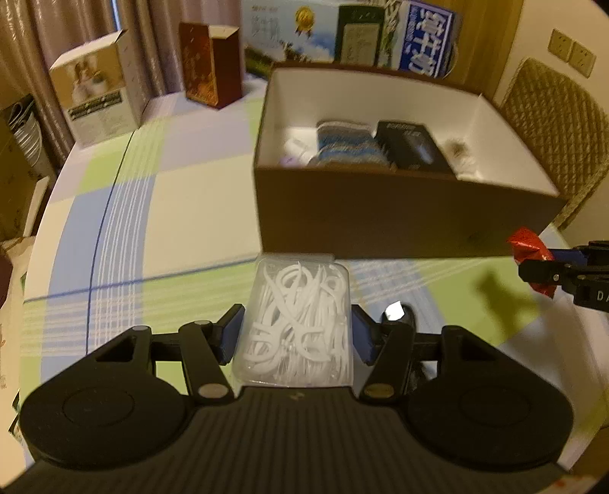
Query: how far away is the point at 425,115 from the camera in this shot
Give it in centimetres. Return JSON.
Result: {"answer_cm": 39.4}
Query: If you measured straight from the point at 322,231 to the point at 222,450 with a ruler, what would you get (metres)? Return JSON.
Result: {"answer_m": 0.221}
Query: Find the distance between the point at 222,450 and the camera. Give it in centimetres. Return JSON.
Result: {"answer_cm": 4.2}
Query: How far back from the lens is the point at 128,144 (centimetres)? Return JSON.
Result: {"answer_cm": 41.0}
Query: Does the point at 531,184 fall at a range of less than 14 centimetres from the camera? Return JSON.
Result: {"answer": false}
